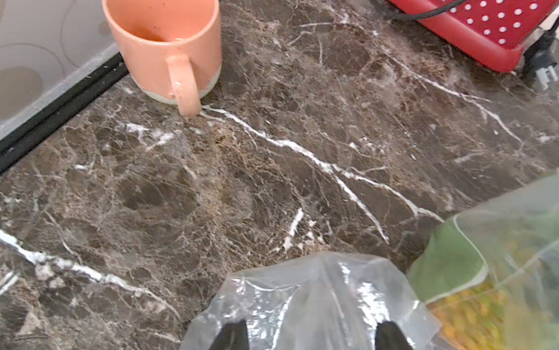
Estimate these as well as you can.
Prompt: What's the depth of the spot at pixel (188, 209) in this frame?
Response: 316 mm

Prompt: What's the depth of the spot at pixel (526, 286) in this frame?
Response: 189 mm

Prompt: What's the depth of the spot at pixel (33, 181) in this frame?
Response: 312 mm

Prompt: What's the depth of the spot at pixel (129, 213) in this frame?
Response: 310 mm

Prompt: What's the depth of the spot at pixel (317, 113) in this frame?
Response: 367 mm

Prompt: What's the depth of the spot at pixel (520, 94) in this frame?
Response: 414 mm

